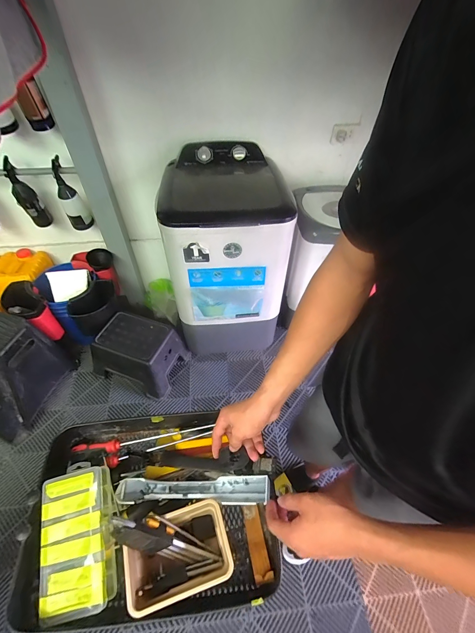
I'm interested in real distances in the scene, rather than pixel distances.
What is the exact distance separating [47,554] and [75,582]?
0.065m

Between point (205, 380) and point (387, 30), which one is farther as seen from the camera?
point (205, 380)

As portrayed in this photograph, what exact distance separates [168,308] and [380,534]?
54.75 inches

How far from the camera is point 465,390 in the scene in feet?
0.782

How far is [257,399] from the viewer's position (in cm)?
47.4

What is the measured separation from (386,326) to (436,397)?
7.8 centimetres

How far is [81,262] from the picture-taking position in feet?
4.794

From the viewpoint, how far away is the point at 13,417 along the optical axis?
125.9 centimetres

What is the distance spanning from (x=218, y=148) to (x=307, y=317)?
0.994 m

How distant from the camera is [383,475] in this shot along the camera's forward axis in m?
0.451

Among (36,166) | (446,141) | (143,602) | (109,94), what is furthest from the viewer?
(36,166)

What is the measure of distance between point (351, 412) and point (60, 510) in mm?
512

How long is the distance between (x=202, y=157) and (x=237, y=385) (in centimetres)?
101.7

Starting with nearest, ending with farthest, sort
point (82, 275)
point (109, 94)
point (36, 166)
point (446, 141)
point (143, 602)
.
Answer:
point (446, 141)
point (143, 602)
point (109, 94)
point (36, 166)
point (82, 275)

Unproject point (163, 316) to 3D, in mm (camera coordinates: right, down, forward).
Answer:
(-443, -1, 1741)

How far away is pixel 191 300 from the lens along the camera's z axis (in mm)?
1221

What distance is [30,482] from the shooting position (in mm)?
1163

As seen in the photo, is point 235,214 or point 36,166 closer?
point 235,214

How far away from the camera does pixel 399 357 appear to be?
29.9cm

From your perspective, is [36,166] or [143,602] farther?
[36,166]

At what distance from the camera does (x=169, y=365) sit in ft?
4.493

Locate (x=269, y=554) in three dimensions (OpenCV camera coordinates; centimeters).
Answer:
(5.7, 42.8, 52.6)

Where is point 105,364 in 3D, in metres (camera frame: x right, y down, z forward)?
(-0.621, 0.228, 1.381)
